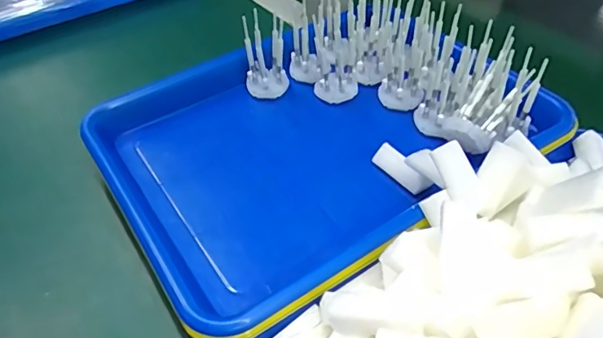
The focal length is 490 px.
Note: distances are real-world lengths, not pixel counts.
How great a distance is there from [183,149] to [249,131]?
0.197 ft

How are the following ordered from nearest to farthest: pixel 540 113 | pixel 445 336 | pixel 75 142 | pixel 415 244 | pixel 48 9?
pixel 445 336
pixel 415 244
pixel 540 113
pixel 75 142
pixel 48 9

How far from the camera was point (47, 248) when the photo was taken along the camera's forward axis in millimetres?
355

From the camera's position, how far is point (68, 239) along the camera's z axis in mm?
358

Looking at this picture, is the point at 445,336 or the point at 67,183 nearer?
the point at 445,336

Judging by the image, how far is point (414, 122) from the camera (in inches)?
16.44

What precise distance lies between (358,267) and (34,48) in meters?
0.49

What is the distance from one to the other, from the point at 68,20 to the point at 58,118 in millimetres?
177

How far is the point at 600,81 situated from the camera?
1398 mm

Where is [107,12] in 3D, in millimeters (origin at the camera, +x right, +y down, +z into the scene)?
(-246, -199, 621)

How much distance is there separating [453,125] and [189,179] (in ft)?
0.68

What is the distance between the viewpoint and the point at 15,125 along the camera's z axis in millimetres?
499

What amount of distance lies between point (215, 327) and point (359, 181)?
0.17m

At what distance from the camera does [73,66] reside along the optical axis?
566 millimetres

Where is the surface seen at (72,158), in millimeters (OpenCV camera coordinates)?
(-208, -10, 440)

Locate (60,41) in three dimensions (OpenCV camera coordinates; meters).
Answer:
(-0.293, -0.155, 0.591)

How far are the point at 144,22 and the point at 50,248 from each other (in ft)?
1.21

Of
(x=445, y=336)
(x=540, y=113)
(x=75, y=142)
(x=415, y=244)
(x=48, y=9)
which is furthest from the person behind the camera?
(x=48, y=9)

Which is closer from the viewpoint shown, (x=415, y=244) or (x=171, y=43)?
(x=415, y=244)

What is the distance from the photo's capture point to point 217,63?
1.482 ft

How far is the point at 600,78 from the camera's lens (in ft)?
4.57

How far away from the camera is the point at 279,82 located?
451 mm
